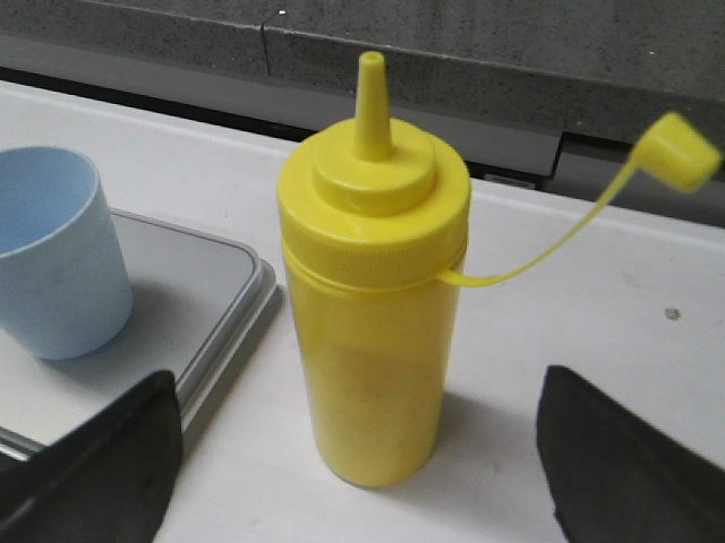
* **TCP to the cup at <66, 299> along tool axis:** 12.1 centimetres
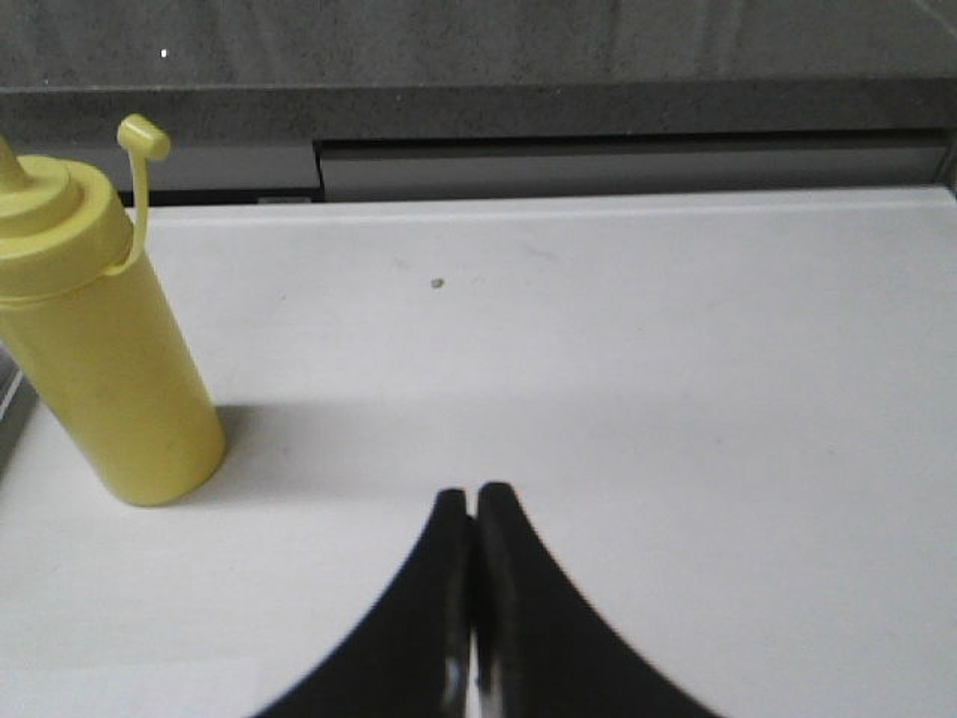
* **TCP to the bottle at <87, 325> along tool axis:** 16.1 centimetres
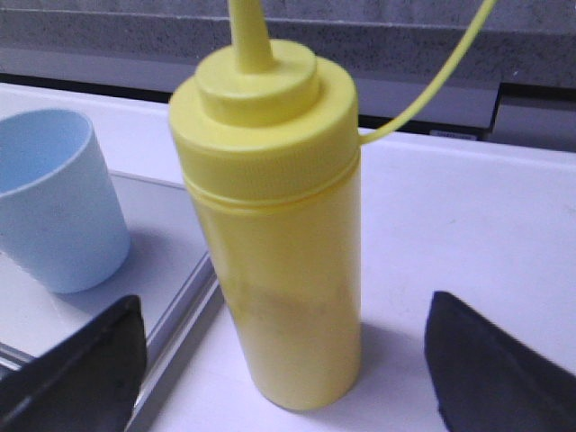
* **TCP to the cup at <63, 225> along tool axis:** 10.0 centimetres
